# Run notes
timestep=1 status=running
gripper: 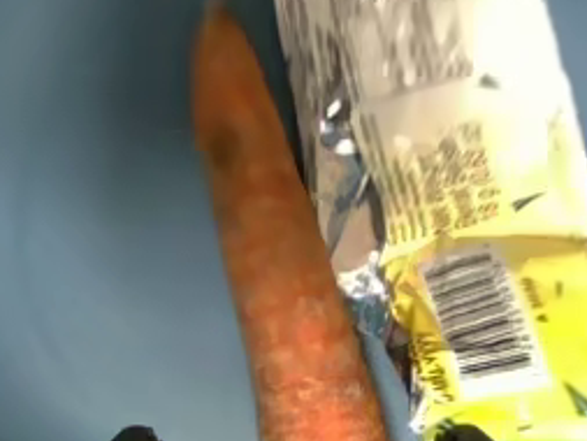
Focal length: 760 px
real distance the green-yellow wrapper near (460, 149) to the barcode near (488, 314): 3.3 cm.
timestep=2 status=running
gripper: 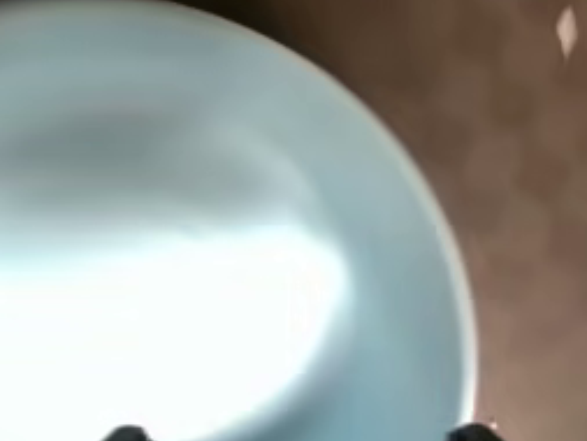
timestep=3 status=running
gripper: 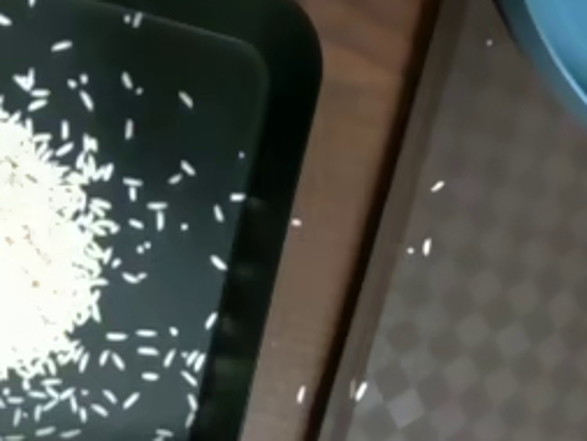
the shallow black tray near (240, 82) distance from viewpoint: 27.4 cm.
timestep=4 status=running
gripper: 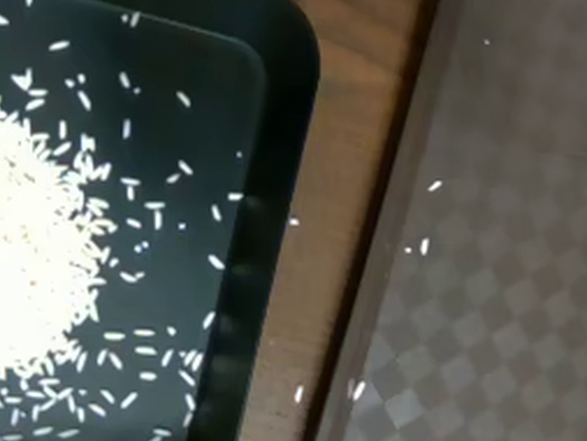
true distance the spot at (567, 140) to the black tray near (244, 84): 13.2 cm.
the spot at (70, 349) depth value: 26.2 cm.
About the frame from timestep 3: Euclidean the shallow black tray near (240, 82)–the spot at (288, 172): 4.1 cm.
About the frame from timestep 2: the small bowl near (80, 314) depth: 16.3 cm.
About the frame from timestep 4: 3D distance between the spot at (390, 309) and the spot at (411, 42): 10.3 cm.
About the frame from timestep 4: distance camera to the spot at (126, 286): 26.6 cm.
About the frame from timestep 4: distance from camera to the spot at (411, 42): 29.0 cm.
